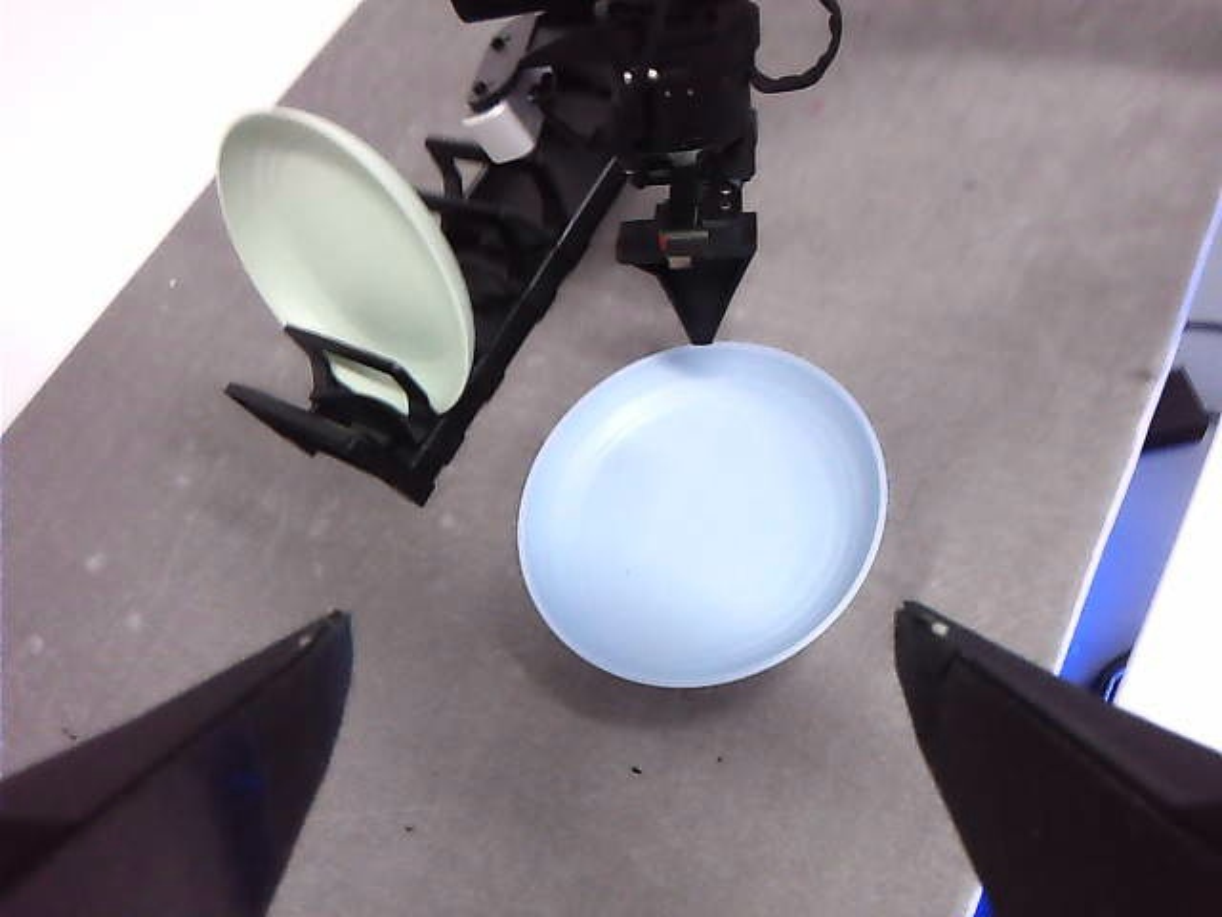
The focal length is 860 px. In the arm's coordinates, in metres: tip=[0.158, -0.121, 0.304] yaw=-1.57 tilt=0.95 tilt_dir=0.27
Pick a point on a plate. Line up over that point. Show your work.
Plate: at (701, 514)
Going straight down, the gripper lands at: (869, 864)
Gap right in the picture ≈ -0.063 m
Gap up in the picture ≈ 0.177 m
Picture right, in the arm's axes = (cos(yaw), sin(yaw)) = (cos(-1.57), sin(-1.57)) = (0.001, -1.000)
Picture up, in the arm's axes = (-sin(yaw), cos(yaw)) = (1.000, 0.001)
Move = gap right × picture right + gap up × picture up = -0.063 × (0.001, -1.000) + 0.177 × (1.000, 0.001) = (0.177, 0.063) m
Goal = tip + move = (0.158, -0.121) + (0.177, 0.063) = (0.335, -0.058) m
Distance to move = √(0.177² + 0.063²) = 0.188 m
Lined up to begin with (within 0.02 m)? 0.188 ≥ 0.02, so no
